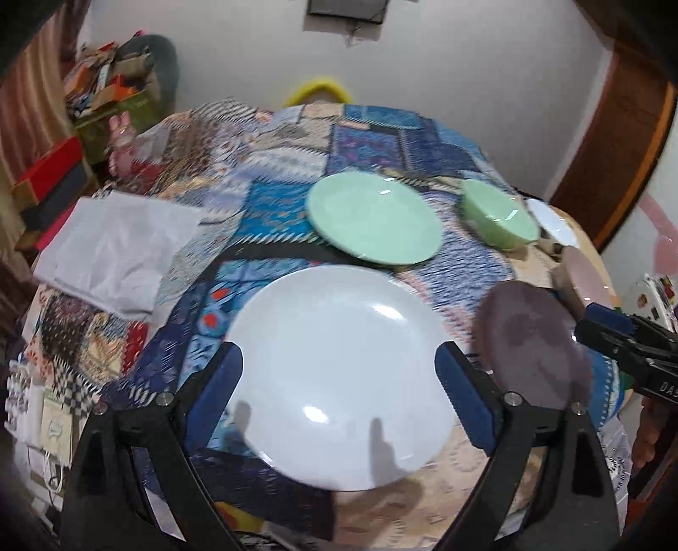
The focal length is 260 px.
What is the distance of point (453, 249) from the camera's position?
0.309 m

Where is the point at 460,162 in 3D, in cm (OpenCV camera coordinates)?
(32.0, -29.7, 59.3)

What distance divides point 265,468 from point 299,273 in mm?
167

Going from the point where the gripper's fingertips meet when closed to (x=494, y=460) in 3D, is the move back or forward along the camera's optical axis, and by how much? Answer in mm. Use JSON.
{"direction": "back", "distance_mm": 89}

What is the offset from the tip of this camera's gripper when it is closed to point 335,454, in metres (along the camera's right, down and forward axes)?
(-0.002, 0.087, 0.014)

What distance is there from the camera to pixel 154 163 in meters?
0.613

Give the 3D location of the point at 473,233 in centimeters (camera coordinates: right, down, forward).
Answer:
(19.2, -5.8, 33.4)

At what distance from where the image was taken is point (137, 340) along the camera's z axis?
0.911 feet

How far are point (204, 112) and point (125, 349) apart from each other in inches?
30.25

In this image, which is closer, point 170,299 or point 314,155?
point 170,299

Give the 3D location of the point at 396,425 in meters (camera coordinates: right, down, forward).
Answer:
(0.043, 0.114, 0.169)

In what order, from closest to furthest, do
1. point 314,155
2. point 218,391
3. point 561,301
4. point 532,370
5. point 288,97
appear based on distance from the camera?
point 218,391 → point 532,370 → point 561,301 → point 314,155 → point 288,97

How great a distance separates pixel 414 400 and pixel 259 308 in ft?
0.479

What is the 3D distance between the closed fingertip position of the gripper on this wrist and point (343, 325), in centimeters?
9.0

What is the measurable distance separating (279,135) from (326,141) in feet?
0.410

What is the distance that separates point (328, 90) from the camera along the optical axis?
120.1 cm

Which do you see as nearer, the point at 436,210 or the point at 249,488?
the point at 249,488

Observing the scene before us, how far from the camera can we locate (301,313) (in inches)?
8.54

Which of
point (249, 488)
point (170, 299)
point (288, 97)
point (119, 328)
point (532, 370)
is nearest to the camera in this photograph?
point (249, 488)

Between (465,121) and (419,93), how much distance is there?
38.4 cm

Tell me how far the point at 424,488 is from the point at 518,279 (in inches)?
10.66

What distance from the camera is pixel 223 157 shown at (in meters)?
0.687

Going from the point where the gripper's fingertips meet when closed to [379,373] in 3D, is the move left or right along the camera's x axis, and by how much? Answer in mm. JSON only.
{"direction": "right", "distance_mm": 32}

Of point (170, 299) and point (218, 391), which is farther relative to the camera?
point (170, 299)

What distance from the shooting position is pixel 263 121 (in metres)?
0.735

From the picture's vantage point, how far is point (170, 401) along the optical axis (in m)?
0.062

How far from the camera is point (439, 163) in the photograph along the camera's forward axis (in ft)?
1.947
